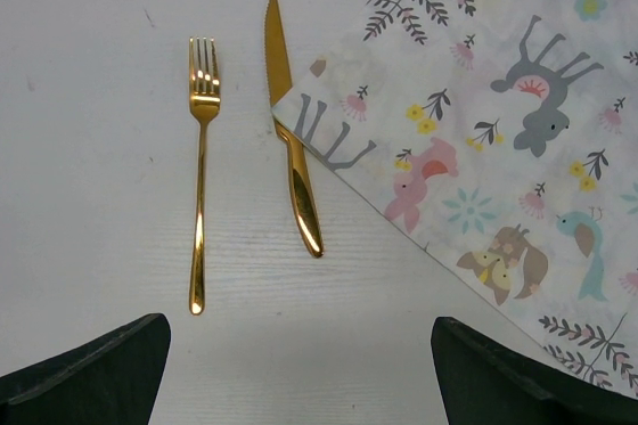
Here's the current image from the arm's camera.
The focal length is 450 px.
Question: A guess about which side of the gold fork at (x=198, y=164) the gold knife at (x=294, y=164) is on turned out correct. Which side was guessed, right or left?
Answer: Right

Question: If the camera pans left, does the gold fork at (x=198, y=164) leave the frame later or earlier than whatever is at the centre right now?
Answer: Later

